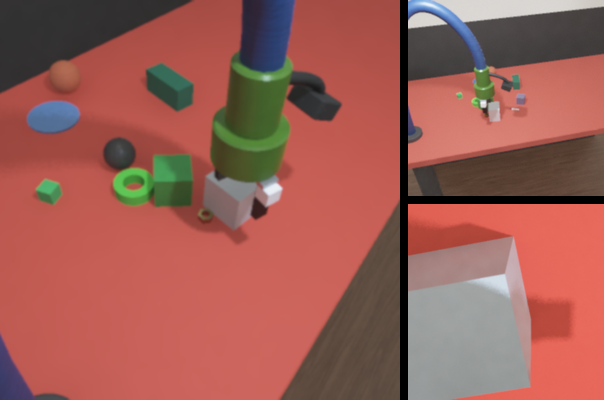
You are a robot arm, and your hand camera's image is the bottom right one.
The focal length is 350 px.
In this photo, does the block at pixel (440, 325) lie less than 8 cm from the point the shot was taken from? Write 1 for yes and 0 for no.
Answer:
0
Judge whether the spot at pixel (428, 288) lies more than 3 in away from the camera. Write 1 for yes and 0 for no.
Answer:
1
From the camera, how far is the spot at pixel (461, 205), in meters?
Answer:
0.17 m
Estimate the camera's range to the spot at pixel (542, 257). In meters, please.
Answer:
0.17 m
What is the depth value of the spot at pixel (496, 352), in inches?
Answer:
5 in
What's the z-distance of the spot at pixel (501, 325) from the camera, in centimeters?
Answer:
12 cm
